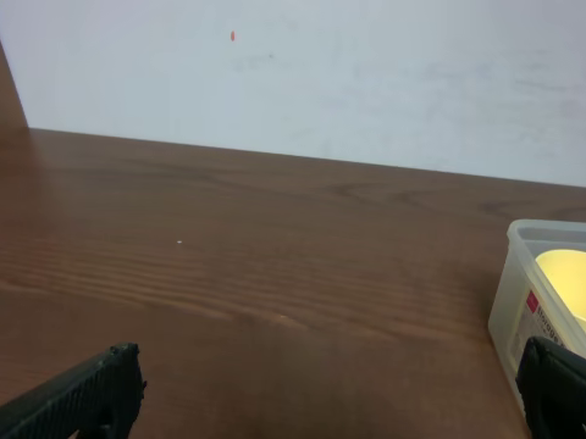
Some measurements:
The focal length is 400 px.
<question>I'd like the distance from the camera to the spot at 402,145. Give it in centimeters. Roughly is fine.</question>
<answer>about 58 cm</answer>
<question>nearer the camera? the spot at 563,287 or the spot at 344,38</question>
<answer>the spot at 563,287</answer>
<question>Range to the spot at 241,403 (centimeters)? Roughly is fine.</question>
<answer>about 27 cm</answer>
<question>I need the actual distance from the spot at 402,145 to the spot at 563,287, not the on-screen one. Give it in centimeters. Roughly is fine.</question>
<answer>about 35 cm</answer>
<question>Which is closest to the camera between the spot at 567,376 and the spot at 556,150?</question>
<answer>the spot at 567,376</answer>
<question>Depth of the spot at 92,206 from the viewer (centimeters)? Roughly is fine.</question>
<answer>about 48 cm</answer>
<question>Find the real distance, not the image one, between the spot at 241,403 and the spot at 556,150. Give it in centimeters. Roughly is fine.</question>
<answer>about 54 cm</answer>
